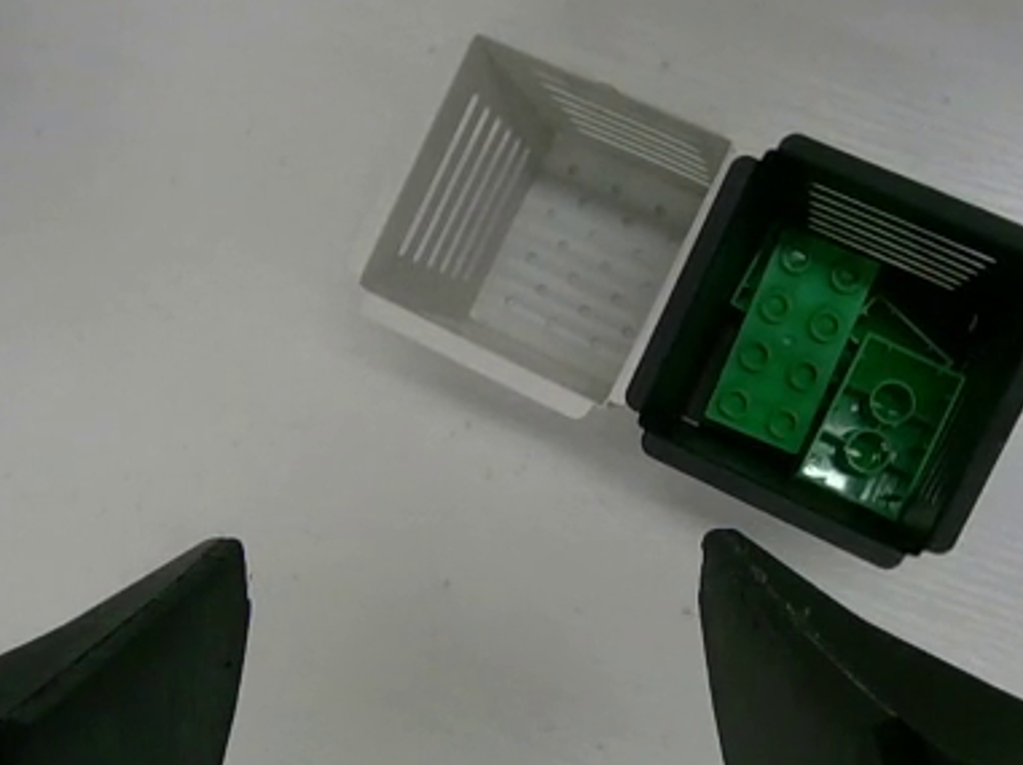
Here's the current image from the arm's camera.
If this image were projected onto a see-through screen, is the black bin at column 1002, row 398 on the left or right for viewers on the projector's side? Right
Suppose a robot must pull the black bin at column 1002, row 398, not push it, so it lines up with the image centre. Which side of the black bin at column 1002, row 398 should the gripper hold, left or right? Left
